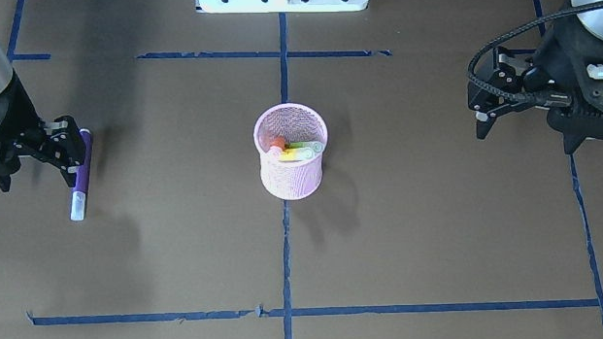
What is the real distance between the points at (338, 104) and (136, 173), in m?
0.298
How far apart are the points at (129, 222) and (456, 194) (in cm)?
43.8
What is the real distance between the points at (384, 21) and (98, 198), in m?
0.497
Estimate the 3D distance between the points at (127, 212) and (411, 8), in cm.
53.2
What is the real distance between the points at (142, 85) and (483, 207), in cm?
51.2
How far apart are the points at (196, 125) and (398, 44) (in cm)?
33.0
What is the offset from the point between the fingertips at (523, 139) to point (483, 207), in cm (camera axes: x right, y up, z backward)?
1.1, -5.9, -23.4
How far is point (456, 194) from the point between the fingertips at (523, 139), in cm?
24.5
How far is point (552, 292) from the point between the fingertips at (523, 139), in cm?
27.0
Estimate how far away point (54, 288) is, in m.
0.836
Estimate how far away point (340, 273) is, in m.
0.857
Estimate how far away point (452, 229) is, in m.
0.890
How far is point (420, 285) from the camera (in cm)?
85.7
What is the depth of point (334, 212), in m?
0.891
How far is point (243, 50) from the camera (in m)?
0.997
